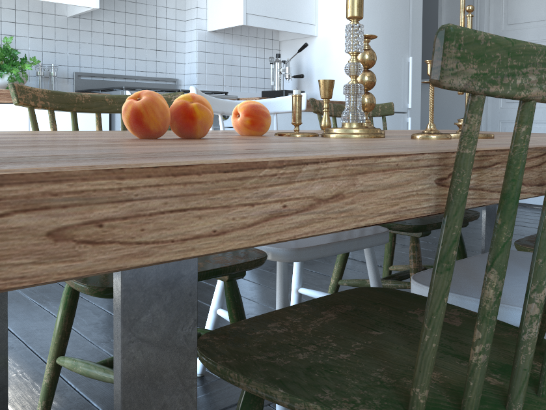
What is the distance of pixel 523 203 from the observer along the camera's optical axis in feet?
18.2

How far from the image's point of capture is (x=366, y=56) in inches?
53.1

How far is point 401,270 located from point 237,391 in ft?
2.71

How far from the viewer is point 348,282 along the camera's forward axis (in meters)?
1.97

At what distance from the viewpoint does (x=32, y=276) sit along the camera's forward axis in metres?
0.31

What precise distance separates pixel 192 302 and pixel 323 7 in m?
3.51

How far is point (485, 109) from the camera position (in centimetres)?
535

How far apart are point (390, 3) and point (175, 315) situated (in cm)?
362

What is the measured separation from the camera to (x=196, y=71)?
3.66 m

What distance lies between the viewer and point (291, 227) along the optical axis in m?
0.43

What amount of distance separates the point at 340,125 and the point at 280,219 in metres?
3.23

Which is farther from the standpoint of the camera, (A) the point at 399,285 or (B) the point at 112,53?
(B) the point at 112,53

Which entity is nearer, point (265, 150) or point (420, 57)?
point (265, 150)

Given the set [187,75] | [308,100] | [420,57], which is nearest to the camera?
[308,100]

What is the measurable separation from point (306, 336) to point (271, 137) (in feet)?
1.51

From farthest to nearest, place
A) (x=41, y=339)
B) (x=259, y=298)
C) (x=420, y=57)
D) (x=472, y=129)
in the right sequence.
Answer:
1. (x=420, y=57)
2. (x=259, y=298)
3. (x=41, y=339)
4. (x=472, y=129)

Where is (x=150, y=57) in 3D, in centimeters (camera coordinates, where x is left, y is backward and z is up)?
(78, -359, 94)

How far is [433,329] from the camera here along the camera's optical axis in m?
0.57

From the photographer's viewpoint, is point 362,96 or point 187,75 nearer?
point 362,96

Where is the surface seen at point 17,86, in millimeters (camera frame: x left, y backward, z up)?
(575, -1274, 266)

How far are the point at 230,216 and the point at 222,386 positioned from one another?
138cm

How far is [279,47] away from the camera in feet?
13.4

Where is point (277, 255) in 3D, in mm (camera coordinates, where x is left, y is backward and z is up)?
(-11, -1404, -119)
